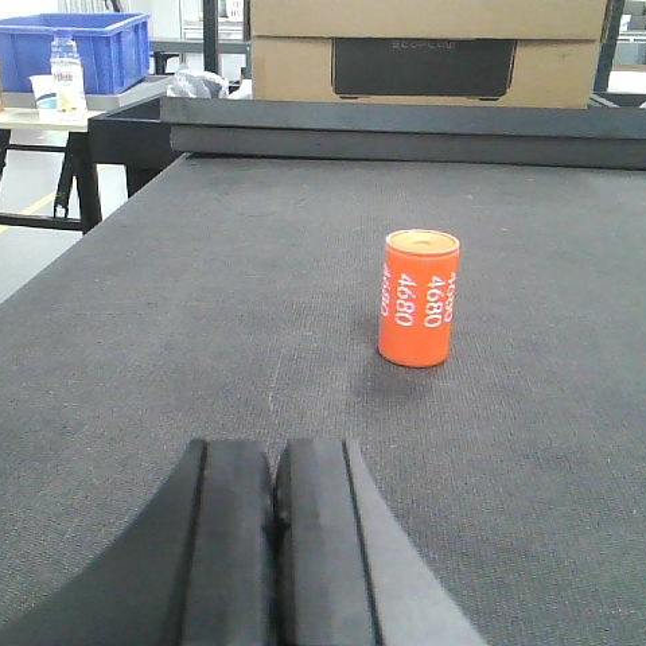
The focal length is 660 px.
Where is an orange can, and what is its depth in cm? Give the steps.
Pixel: (421, 259)
Edges: (410, 366), (424, 230)
Span in the image = sqrt((424 - 410)^2 + (366 - 230)^2) = 137 px
Actual span: about 8.8 cm
Depth = focal length * actual span / span in the image = 660 * 8.8 / 137 = 42.4 cm
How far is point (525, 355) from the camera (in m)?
0.445
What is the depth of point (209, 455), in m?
0.103
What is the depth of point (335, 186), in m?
0.831
